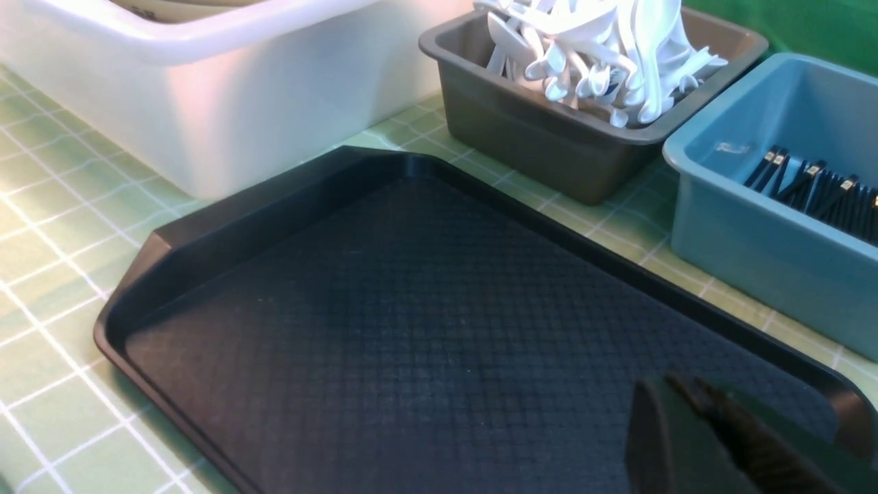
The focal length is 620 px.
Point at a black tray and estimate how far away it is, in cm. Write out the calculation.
Location: (411, 308)
Endpoints: (97, 320), (739, 320)
Span in the image = 739 - 97 = 642 px
Real span: about 40.6 cm
Distance = focal length * real span / span in the image = 620 * 40.6 / 642 = 39.2 cm
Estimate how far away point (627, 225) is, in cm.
51.3
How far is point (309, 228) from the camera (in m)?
0.469
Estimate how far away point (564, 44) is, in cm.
46.7
